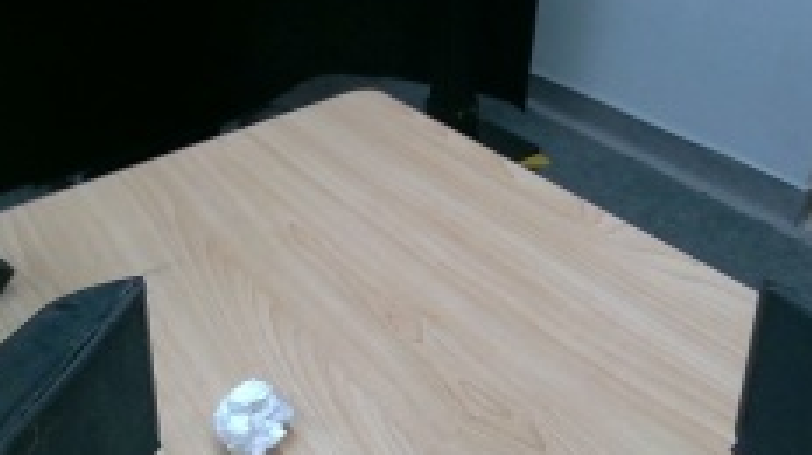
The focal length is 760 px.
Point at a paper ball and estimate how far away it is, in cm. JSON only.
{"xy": [250, 421], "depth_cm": 37.0}
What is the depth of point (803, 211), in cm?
156.9
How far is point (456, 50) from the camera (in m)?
1.686
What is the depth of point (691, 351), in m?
0.427
